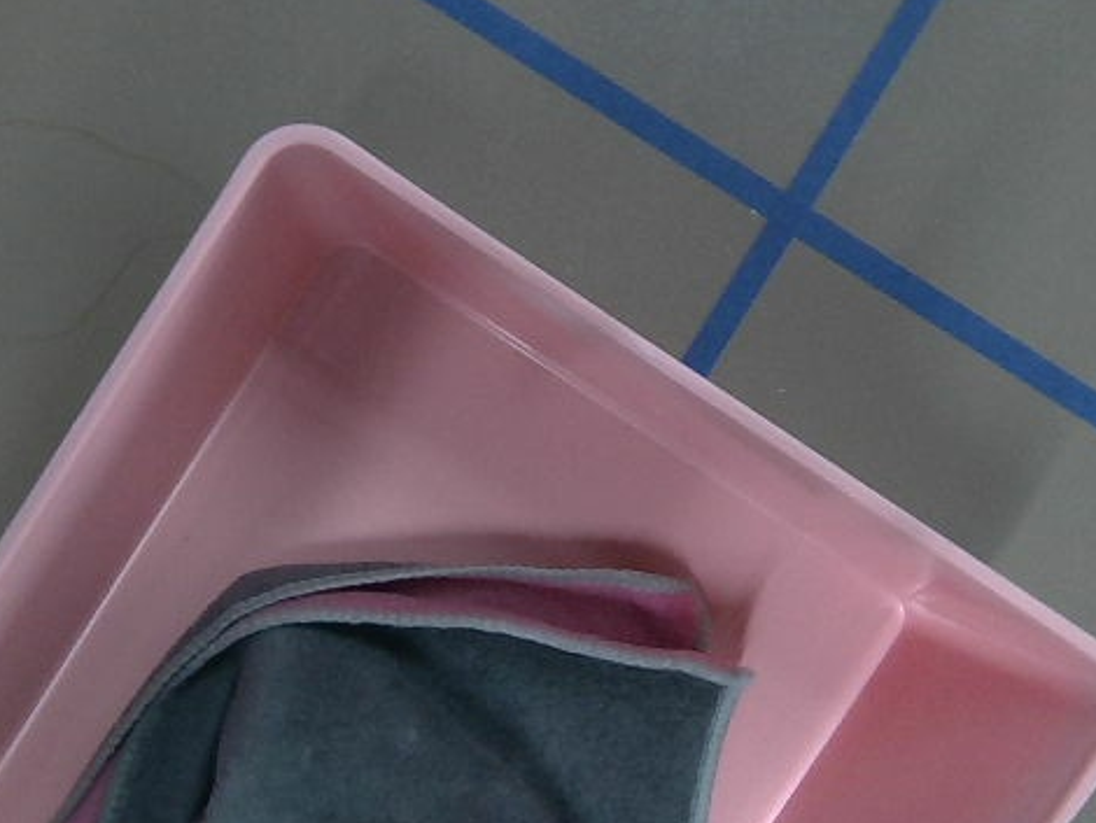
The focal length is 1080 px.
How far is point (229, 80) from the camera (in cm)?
33.2
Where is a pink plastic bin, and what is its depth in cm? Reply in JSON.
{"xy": [353, 381], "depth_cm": 34.0}
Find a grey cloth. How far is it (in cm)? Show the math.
Location: (467, 723)
Opposite edges: (71, 799), (731, 707)
Size in the image = sqrt((731 - 71)^2 + (799 - 707)^2) = 666 px
True size: about 21.0 cm
Depth = focal length * true size / size in the image = 1080 * 21.0 / 666 = 34.1 cm
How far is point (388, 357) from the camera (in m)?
0.340
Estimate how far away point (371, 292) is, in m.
0.337
